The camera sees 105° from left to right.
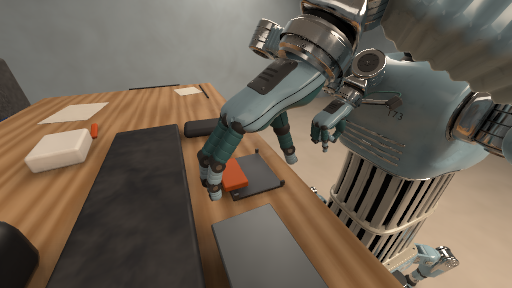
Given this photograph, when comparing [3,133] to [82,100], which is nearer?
[3,133]

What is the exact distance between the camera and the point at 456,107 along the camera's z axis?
36.7cm

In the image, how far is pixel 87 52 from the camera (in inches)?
81.57

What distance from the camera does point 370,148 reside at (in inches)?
20.77

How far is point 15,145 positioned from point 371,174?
1079 mm

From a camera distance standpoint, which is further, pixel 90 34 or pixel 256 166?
pixel 90 34

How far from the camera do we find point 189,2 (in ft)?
7.25

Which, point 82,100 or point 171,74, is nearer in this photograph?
point 82,100

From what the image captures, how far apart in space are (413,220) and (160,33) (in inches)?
107.08

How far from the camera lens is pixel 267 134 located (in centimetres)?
228.5

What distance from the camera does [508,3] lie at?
4.36 inches

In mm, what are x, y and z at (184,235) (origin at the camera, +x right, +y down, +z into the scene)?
(-106, 136, 292)

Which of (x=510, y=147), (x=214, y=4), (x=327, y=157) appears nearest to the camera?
(x=510, y=147)

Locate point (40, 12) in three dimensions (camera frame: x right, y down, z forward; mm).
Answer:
(-2002, -1222, 1822)

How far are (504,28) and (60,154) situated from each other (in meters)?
0.71

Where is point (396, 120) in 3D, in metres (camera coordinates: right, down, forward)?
(0.321, -0.054, 0.448)

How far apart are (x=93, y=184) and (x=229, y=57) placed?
2570mm

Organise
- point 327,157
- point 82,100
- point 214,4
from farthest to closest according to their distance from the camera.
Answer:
point 214,4, point 327,157, point 82,100

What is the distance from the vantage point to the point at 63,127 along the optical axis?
690 millimetres

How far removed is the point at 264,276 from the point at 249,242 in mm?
46

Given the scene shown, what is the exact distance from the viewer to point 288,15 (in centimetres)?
268.7

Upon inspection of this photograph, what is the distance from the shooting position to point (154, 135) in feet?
1.90

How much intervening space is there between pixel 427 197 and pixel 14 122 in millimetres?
1446
